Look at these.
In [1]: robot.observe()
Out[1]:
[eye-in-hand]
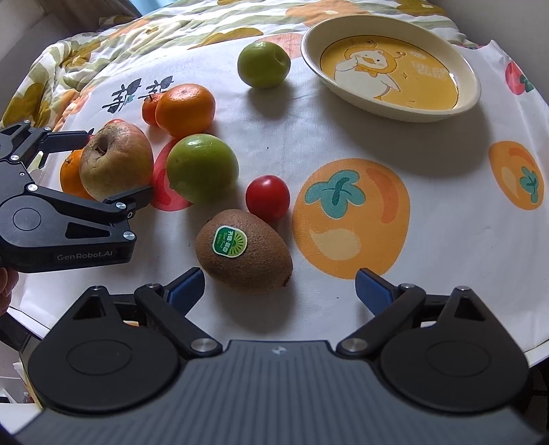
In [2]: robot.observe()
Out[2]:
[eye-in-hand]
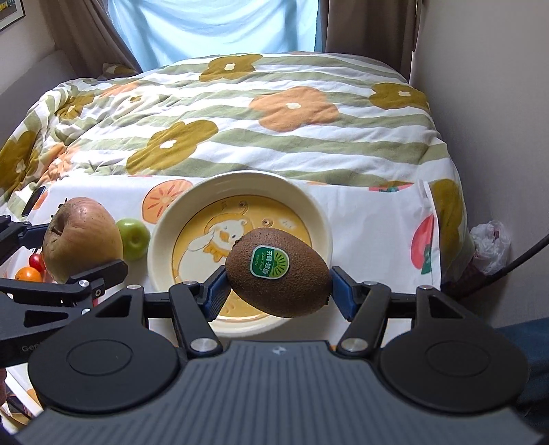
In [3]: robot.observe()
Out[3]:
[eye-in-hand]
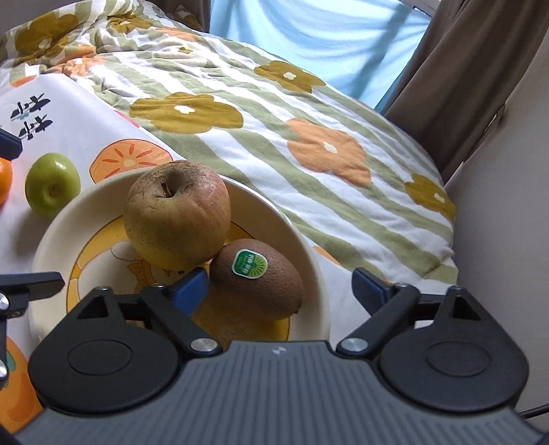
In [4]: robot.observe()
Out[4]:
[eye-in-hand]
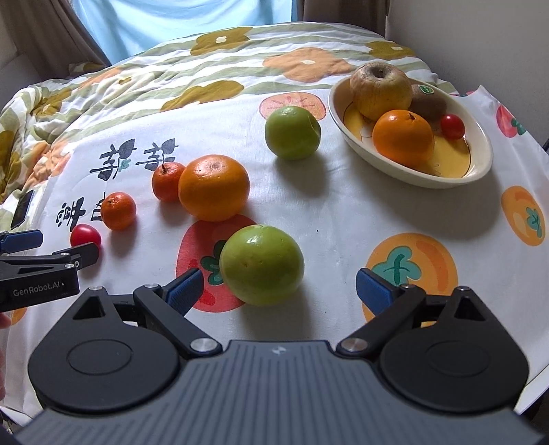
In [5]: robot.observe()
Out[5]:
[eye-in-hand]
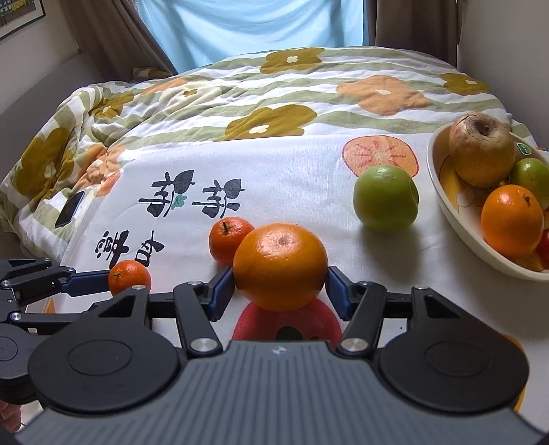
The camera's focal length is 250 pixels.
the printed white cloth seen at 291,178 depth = 25.3 cm
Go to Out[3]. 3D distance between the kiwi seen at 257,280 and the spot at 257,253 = 1.8 cm
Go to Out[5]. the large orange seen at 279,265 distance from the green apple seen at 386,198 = 9.5 cm
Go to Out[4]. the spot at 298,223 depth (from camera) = 21.0 cm
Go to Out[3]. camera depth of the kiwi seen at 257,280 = 14.8 cm
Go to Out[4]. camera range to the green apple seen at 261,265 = 14.2 cm
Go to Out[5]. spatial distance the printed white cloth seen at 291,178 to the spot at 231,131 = 49.9 cm
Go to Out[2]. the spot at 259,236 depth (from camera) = 13.3 cm
